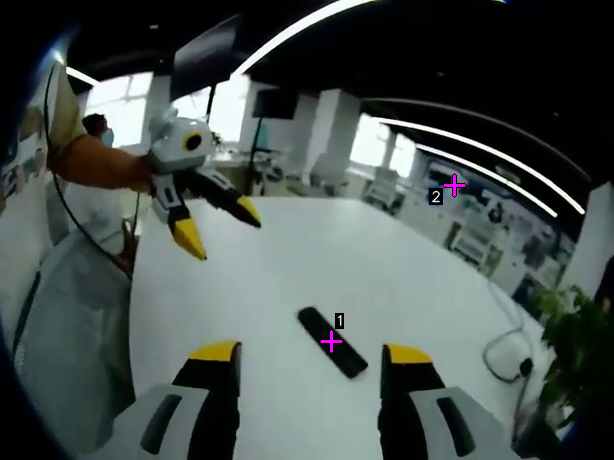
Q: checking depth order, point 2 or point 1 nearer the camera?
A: point 1
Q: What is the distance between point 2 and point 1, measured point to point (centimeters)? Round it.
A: 490 centimetres
